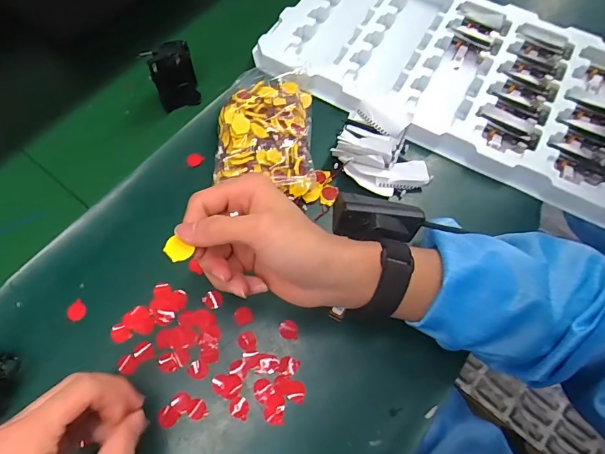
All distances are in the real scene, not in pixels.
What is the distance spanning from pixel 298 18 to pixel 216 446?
0.474 metres

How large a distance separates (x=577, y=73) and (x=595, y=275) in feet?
1.062

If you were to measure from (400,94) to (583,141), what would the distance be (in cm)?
20.7

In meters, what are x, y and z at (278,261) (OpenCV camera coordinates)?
(-0.017, 0.023, 0.275)

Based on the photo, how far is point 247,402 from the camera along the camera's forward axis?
34.4cm

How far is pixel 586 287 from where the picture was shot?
34.5 cm

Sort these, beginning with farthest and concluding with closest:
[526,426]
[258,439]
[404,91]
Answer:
1. [526,426]
2. [404,91]
3. [258,439]

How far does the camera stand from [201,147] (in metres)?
0.435

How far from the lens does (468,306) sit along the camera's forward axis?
12.56 inches

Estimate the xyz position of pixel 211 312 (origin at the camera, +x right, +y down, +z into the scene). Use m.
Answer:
(-0.083, 0.077, 0.368)

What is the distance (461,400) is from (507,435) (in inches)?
2.52

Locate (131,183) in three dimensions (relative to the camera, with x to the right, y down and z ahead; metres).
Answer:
(-0.177, -0.045, 0.408)

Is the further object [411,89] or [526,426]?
[526,426]

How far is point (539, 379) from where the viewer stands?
1.160 ft

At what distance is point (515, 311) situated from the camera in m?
0.320

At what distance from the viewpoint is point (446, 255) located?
13.00 inches

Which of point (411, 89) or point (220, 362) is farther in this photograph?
point (411, 89)

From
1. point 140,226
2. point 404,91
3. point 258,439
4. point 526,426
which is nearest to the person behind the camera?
point 258,439

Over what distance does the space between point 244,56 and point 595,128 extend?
40.6cm

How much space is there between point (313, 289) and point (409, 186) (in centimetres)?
19.2

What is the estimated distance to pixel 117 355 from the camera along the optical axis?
1.138 feet

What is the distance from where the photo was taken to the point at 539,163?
44.5 centimetres

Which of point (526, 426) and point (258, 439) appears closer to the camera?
point (258, 439)
